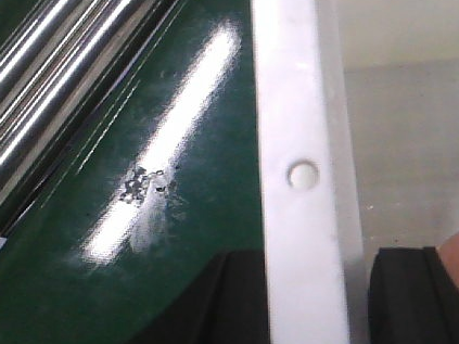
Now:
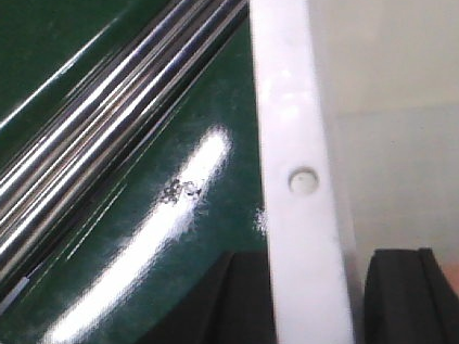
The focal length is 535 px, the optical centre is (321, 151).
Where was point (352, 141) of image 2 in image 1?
[365, 95]
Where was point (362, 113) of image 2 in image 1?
[377, 65]
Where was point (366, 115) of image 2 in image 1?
[380, 67]
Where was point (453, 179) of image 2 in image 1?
out of view
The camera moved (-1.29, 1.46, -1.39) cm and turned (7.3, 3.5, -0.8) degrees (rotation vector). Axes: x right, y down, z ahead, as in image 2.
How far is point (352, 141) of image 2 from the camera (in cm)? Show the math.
Match in image 1: (365, 95)
Lens distortion: small
With the camera's turn undone = (365, 95) rotated by (-7.3, -3.5, 0.8) degrees = (332, 164)
Parallax in y = 164 - 141 = 23 px
Pixels from centre = 164 - 151 = 13 px
Depth = (focal length × move down - pixels from centre × move ahead) / parallax = (535 × 1.46 - 13 × (-1.39)) / 23 = (781.1 - (-18.07)) / 23 = 799.17 / 23 = 34.7 cm
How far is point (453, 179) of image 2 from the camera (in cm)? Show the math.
Match in image 1: out of view, so can't triangulate
Depth by eye ≈ 34.9 cm
